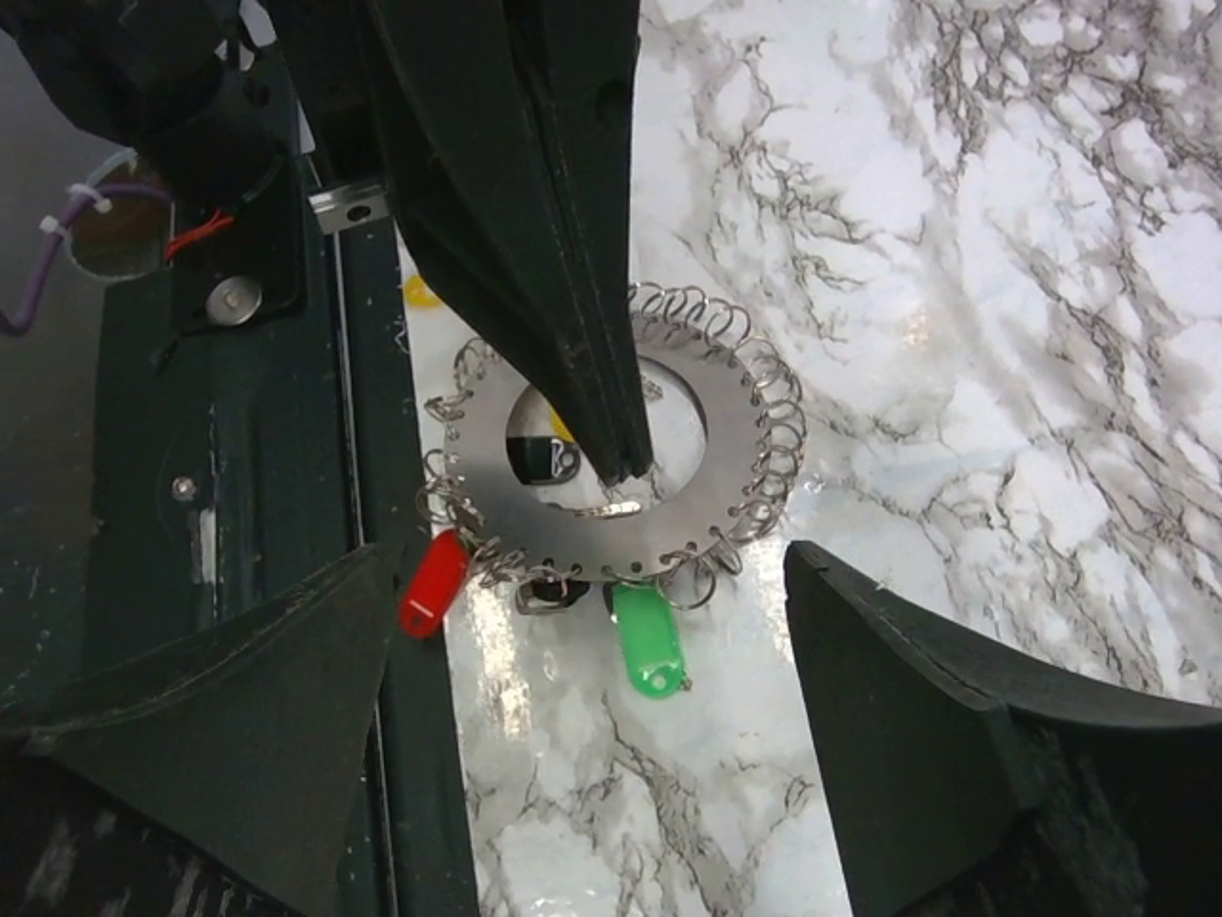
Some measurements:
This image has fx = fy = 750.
Prompt: Is it wrong to say that the green key at (642,612) sits right of the red key at (434,587) from the camera's point of view?
Response: no

Prompt: For the green key at (642,612) to have a smaller x coordinate than the red key at (434,587), which way must the x-axis increase across the image: left or right?
Response: left

